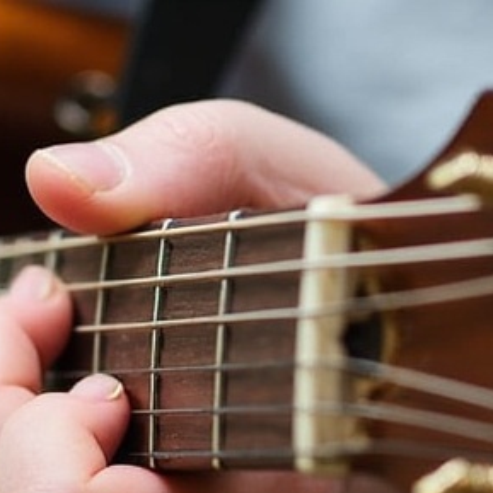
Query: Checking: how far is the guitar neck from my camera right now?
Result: About 20.1 inches.
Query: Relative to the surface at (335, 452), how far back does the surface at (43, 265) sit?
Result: About 3.6 inches.
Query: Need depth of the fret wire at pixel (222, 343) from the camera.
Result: About 19.0 inches.
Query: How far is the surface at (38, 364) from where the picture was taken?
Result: About 20.9 inches.
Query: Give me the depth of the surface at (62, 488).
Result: About 19.1 inches.
